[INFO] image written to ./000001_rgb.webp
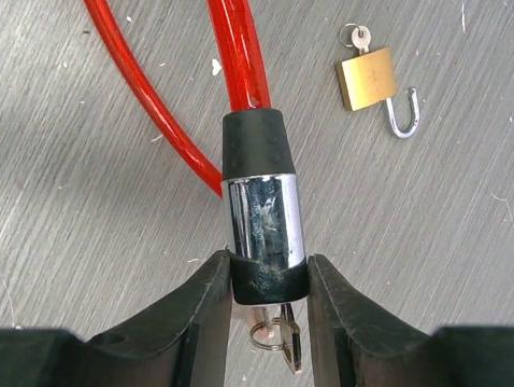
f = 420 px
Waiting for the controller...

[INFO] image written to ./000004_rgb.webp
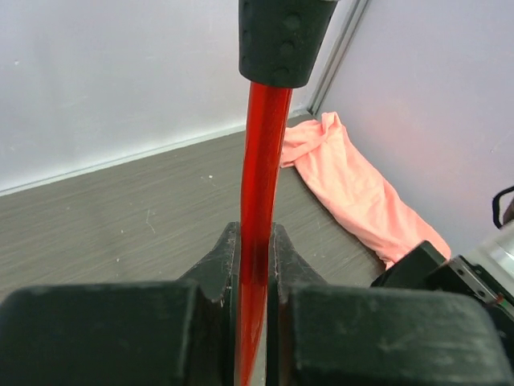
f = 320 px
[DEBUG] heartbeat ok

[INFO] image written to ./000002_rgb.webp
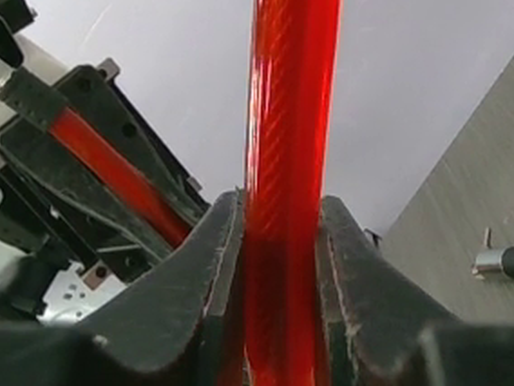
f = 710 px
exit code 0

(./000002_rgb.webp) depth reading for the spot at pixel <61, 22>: 87 centimeters.
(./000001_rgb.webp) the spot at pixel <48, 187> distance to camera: 28 centimeters.
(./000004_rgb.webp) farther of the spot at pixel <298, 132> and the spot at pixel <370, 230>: The spot at pixel <298, 132>.
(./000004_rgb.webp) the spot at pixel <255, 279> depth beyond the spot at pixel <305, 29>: 5 centimeters.
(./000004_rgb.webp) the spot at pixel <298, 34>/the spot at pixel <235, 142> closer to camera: The spot at pixel <298, 34>.
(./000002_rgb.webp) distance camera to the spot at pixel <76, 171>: 34 centimeters.
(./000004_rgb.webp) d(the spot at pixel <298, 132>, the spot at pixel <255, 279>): 69 centimeters.
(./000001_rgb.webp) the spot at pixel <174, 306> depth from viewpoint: 9 centimeters.
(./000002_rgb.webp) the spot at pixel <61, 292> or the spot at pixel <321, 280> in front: The spot at pixel <321, 280>.
